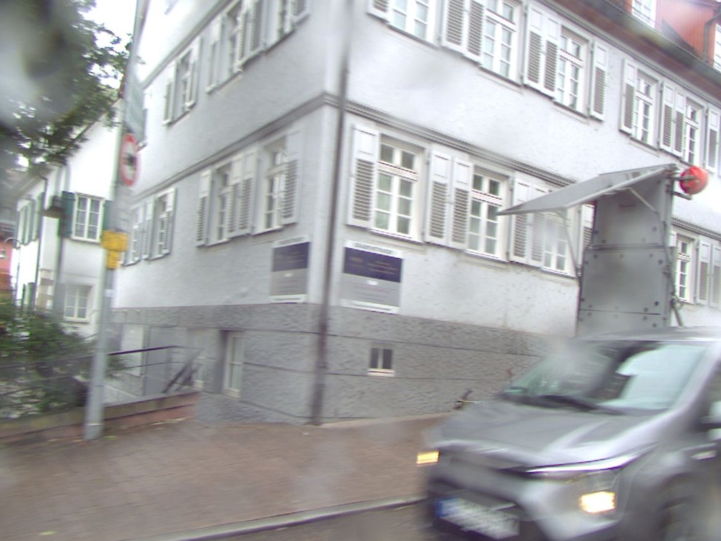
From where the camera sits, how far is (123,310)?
15.0 meters

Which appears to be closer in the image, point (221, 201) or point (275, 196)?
point (275, 196)

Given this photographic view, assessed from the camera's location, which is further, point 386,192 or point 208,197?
point 208,197

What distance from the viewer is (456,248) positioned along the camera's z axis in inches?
393

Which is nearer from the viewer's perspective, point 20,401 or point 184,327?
point 20,401

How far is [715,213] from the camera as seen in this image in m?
15.0

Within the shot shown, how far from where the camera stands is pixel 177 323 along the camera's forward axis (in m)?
11.9

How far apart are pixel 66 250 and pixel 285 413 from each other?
1765 centimetres

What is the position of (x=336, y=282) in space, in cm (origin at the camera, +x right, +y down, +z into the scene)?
(-34, 16, 851)

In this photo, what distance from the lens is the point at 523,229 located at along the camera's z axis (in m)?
10.8

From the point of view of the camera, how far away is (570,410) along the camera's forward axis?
13.3 feet

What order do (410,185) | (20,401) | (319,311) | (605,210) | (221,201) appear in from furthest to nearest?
1. (221,201)
2. (410,185)
3. (605,210)
4. (319,311)
5. (20,401)

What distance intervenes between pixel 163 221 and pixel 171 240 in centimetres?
63

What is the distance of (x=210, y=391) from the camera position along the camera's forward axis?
10.3 meters

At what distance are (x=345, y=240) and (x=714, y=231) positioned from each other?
10.7 meters

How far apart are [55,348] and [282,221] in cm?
345

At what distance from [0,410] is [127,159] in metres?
3.13

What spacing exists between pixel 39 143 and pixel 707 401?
361 inches

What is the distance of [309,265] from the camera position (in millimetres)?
8258

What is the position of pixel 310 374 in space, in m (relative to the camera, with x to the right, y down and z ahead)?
(-0.68, 1.34, 8.13)

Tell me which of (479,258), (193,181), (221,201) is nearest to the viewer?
(479,258)

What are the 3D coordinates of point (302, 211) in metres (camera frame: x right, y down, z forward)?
(-0.81, -0.79, 8.55)

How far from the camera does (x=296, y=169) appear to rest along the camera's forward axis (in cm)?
875
